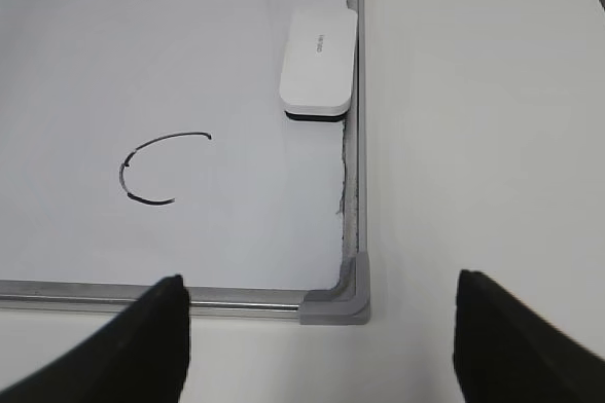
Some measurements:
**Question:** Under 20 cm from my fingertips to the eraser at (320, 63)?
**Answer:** no

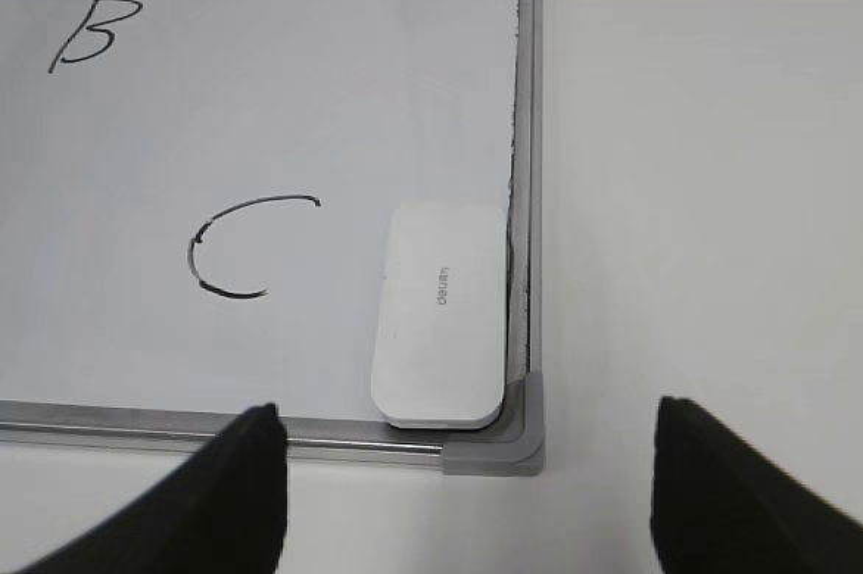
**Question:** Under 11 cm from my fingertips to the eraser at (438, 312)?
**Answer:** no

